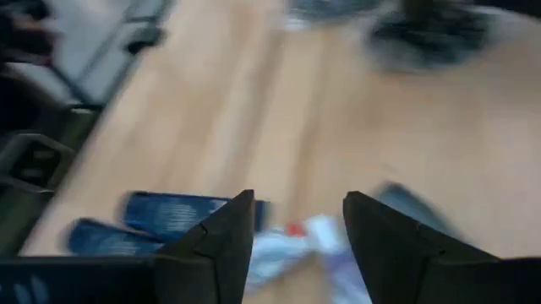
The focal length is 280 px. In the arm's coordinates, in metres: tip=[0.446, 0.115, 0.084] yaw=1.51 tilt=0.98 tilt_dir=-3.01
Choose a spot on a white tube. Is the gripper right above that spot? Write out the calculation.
White tube: at (314, 236)
Where the gripper would land: (321, 246)
Offset right in the picture ≈ -0.003 m
Offset up in the picture ≈ 0.007 m
Picture right, in the arm's axes = (cos(yaw), sin(yaw)) = (cos(1.51), sin(1.51)) = (0.061, 0.998)
Picture up, in the arm's axes = (-sin(yaw), cos(yaw)) = (-0.998, 0.061)
Move = offset right · picture right + offset up · picture up = -0.003 · (0.061, 0.998) + 0.007 · (-0.998, 0.061) = (-0.007, -0.003) m
Target = tip + move = (0.446, 0.115) + (-0.007, -0.003) = (0.439, 0.112) m
Length of the move = √((-0.007)² + (-0.003)²) = 0.008 m
Lined up (within 0.02 m)? 0.008 < 0.02, so yes
